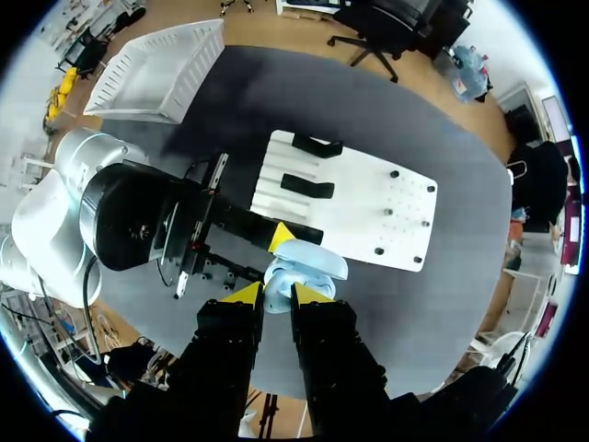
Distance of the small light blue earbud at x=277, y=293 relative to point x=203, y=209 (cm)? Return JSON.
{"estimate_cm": 7.7}
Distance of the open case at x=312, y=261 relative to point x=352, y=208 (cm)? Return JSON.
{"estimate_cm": 18.0}
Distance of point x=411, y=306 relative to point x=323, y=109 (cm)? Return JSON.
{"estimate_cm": 37.7}
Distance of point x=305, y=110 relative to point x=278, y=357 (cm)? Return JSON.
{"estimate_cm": 42.5}
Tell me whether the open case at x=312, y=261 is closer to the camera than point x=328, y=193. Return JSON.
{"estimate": true}
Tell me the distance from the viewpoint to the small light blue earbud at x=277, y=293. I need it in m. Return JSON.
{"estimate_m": 0.114}
